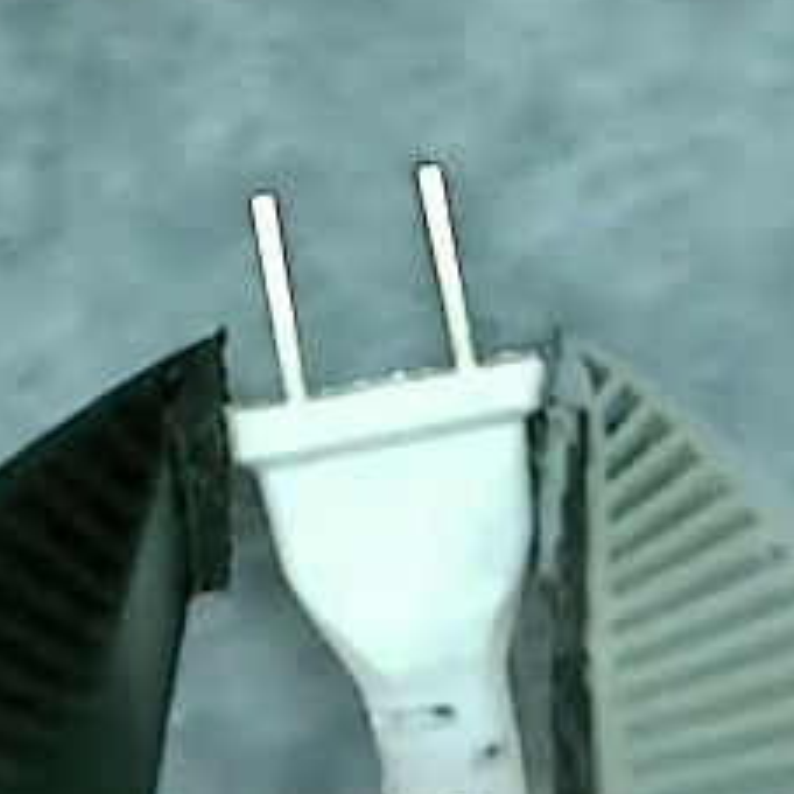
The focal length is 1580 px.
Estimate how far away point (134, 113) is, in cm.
10.8
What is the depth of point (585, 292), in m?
0.11
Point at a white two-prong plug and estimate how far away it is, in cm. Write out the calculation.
Position in the image: (407, 540)
Edges: (275, 540), (530, 545)
Size in the image = √((530 - 275)² + (545 - 540)²) = 255 px
Real size ≈ 1.8 cm
Depth = focal length × real size / size in the image = 1580 × 1.8 / 255 = 11.2 cm
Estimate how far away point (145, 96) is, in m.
0.11
